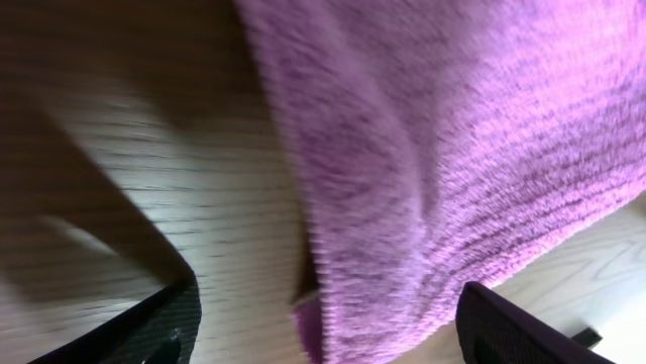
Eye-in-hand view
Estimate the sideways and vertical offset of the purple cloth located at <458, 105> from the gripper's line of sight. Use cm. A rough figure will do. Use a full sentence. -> To center the purple cloth located at <458, 105> on the tool axis, the gripper moves 4 cm right and 5 cm up.
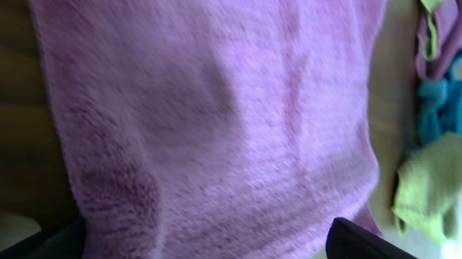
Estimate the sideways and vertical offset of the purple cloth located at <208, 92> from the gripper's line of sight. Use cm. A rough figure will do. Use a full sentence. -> To center the purple cloth located at <208, 92> on the tool axis, the gripper moves 0 cm right and 4 cm up.
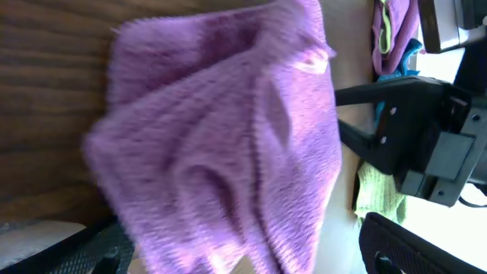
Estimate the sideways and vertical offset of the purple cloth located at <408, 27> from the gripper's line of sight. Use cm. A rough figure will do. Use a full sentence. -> To center the purple cloth located at <408, 27> on the tool axis, the gripper moves 25 cm right and 6 cm up.
